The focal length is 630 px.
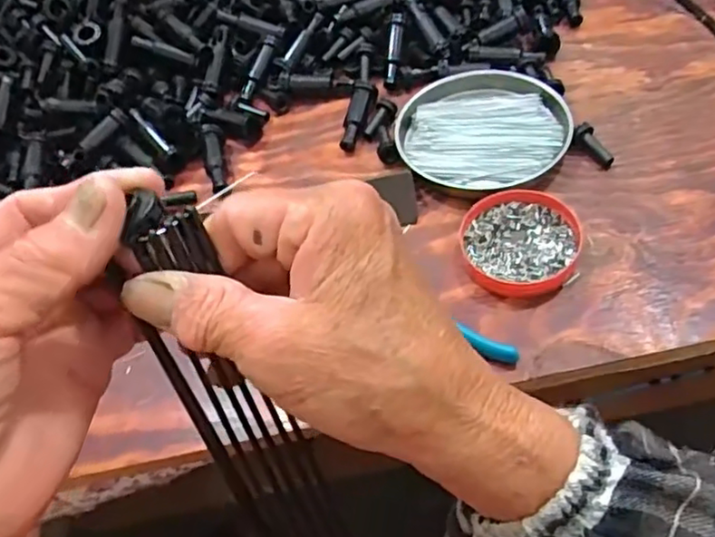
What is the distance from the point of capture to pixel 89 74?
1.860ft

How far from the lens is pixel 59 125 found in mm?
545

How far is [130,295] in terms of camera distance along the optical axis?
0.208 m

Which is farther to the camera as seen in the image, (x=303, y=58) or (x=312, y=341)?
(x=303, y=58)

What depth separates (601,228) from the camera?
43.4cm

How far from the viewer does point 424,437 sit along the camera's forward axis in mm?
185

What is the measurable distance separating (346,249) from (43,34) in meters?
0.526

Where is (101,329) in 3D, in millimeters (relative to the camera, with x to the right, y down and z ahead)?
(-97, 23, 244)

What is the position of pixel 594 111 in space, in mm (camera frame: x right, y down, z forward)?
(194, -129, 504)

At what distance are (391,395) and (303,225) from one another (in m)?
0.058

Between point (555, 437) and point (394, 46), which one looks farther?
point (394, 46)

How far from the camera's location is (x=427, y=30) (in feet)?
1.872

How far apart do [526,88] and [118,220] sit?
0.408m

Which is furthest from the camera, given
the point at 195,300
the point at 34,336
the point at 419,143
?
the point at 419,143

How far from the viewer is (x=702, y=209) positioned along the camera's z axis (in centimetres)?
43.1

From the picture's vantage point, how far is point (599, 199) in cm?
45.1

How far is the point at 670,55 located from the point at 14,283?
545 mm

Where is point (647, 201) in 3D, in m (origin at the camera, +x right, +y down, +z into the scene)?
(0.211, -0.048, 0.444)

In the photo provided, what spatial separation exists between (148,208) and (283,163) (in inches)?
12.81

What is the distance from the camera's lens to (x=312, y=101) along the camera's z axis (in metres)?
0.565

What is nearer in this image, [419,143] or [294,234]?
[294,234]

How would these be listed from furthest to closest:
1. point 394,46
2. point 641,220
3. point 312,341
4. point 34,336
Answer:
point 394,46
point 641,220
point 34,336
point 312,341

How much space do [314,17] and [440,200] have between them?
0.241 metres
